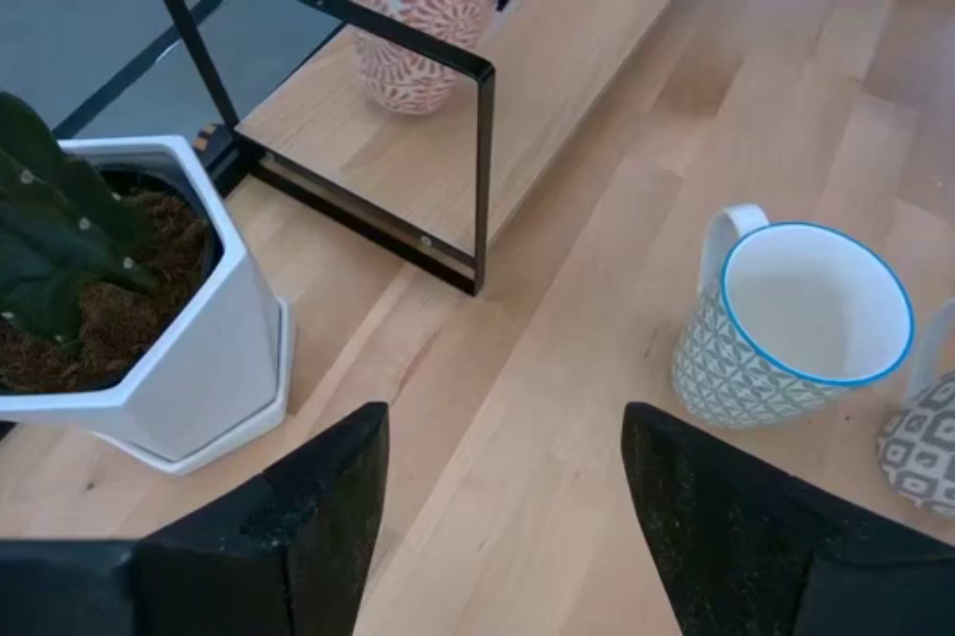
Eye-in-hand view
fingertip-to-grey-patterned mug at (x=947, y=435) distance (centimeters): 28.6
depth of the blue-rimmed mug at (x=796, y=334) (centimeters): 30.6
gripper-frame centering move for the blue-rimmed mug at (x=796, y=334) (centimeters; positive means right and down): [17.5, 5.5]
